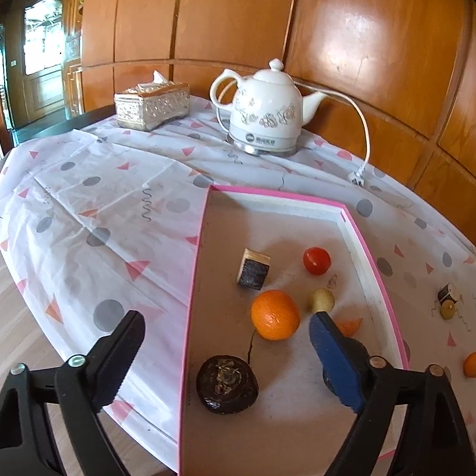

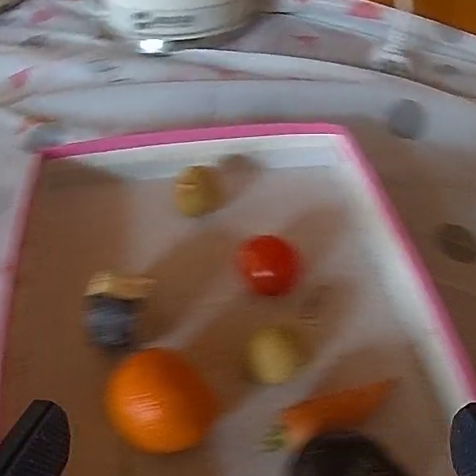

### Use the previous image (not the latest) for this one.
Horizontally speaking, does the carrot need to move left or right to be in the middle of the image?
left

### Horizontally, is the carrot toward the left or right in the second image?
right

